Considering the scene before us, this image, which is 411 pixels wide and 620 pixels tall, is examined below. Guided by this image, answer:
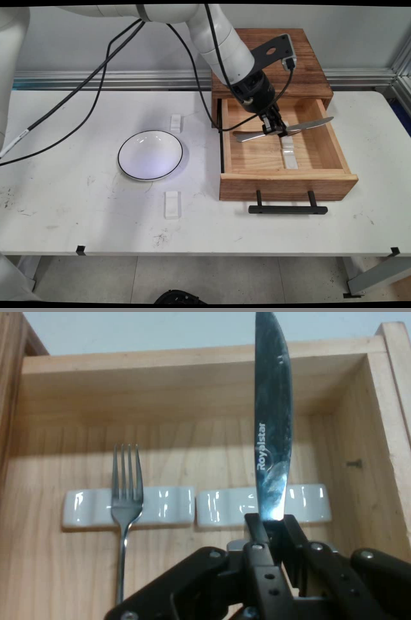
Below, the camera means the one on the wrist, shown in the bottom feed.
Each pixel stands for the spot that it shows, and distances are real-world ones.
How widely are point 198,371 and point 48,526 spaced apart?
0.629 ft

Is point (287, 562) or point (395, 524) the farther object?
point (395, 524)

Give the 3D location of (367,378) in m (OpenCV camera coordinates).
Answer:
(0.122, -0.066, 0.296)

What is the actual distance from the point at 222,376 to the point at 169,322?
0.537ft

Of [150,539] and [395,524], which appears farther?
[150,539]

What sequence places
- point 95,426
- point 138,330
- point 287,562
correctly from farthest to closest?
point 138,330 > point 95,426 > point 287,562

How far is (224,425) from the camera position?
0.38 metres

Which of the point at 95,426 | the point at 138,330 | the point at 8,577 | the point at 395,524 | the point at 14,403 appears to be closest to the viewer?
the point at 395,524

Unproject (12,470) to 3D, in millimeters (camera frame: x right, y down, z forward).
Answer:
(-184, 4, 373)

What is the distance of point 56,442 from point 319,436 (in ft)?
0.84

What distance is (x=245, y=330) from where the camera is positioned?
43.5cm

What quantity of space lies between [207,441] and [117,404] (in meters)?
0.09

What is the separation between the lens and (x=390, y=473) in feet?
0.87

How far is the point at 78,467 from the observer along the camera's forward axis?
14.64 inches

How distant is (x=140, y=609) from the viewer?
10.1 cm

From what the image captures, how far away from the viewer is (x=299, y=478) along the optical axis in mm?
358

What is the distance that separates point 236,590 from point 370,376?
0.22m

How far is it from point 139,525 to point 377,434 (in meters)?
0.21

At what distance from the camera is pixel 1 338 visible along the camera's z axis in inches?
11.27

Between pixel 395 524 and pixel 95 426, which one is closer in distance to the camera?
pixel 395 524

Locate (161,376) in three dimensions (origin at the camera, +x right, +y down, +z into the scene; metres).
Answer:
(-0.036, -0.072, 0.313)

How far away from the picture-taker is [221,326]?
439 millimetres

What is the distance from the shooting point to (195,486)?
1.178 ft
